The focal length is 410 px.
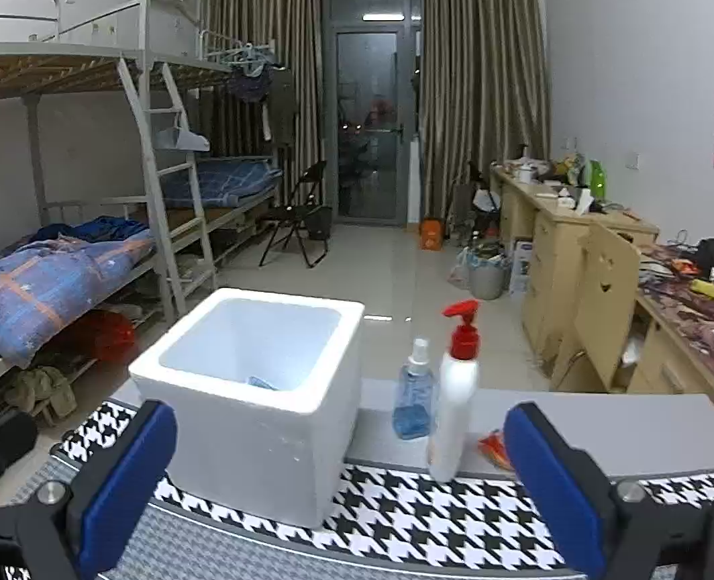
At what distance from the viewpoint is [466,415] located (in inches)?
14.24

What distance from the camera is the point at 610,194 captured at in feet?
6.90

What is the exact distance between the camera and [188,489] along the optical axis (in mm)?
364

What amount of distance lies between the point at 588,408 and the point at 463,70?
348.9 cm

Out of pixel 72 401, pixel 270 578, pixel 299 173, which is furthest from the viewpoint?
pixel 299 173

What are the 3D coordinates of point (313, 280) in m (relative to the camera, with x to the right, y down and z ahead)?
(-0.296, -0.066, 2.815)

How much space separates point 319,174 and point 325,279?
0.74m

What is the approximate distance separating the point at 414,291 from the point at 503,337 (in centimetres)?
73.1

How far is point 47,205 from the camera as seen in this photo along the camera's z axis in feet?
6.54

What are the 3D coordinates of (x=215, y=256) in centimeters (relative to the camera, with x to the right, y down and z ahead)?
(-105.3, -25.3, 294.6)

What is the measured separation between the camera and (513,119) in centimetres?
330.1

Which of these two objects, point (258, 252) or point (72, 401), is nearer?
point (72, 401)

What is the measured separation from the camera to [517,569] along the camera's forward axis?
0.957 ft

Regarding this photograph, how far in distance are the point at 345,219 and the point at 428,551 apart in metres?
3.92

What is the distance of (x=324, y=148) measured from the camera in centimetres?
377.8

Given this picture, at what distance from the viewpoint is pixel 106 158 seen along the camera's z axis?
8.361 ft

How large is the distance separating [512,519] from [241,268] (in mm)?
2863

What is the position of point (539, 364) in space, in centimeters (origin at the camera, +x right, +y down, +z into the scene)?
(91.1, 37.0, 188.4)

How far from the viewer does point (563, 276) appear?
5.551 ft

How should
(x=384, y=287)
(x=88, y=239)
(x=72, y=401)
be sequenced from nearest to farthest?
(x=72, y=401)
(x=88, y=239)
(x=384, y=287)

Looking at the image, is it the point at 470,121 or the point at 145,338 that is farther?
the point at 470,121

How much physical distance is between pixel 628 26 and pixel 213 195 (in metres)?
3.10

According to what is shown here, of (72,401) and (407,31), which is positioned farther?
(407,31)
